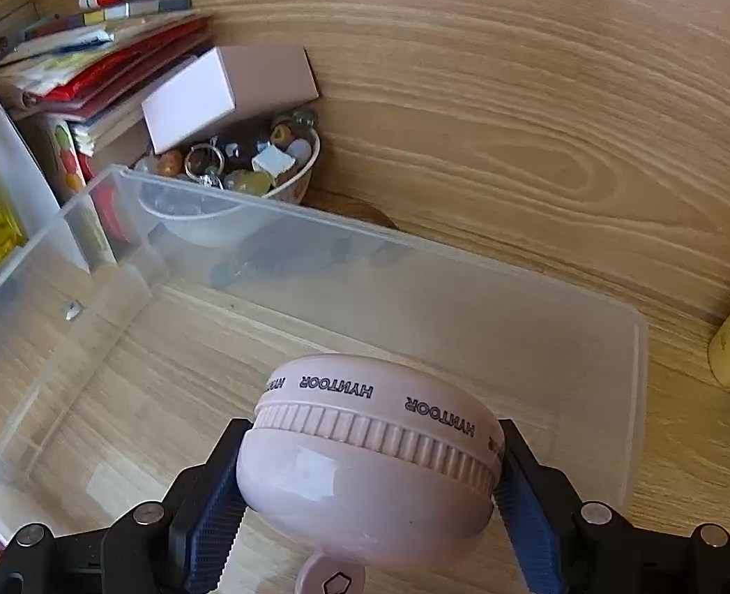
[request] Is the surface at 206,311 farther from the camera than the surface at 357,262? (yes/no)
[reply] yes
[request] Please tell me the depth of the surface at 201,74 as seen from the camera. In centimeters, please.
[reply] The camera is 17.6 cm from the surface at 201,74.
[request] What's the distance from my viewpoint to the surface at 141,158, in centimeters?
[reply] It's 22.9 cm away.
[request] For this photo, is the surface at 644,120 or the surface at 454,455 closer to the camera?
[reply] The surface at 454,455 is nearer the lens.
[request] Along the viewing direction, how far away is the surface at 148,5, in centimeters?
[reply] I'd say 19.2 cm.
